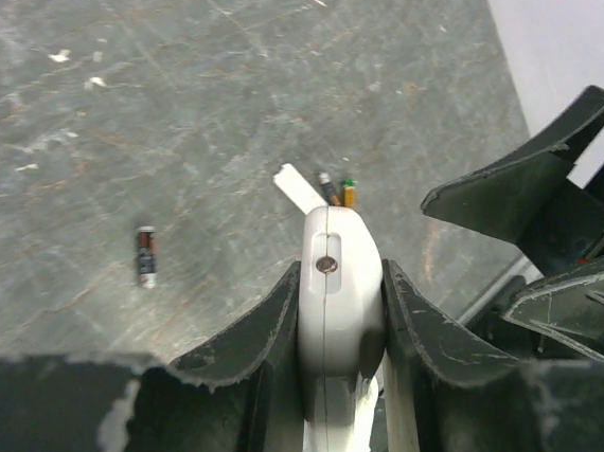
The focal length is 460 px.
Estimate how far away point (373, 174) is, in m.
0.473
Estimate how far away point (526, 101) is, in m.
0.718
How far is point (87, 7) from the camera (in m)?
0.309
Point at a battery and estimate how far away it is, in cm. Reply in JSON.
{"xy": [146, 231], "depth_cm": 31.4}
